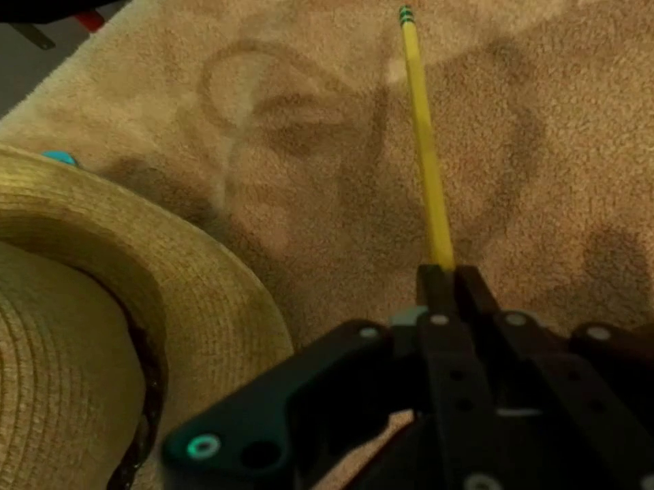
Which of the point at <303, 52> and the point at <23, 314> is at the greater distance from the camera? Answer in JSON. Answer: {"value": "point at <303, 52>"}
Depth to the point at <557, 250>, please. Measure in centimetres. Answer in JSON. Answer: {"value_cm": 24.6}
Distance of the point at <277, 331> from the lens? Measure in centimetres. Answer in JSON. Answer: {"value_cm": 24.5}
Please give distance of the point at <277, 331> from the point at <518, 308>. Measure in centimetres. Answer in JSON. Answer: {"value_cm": 12.0}
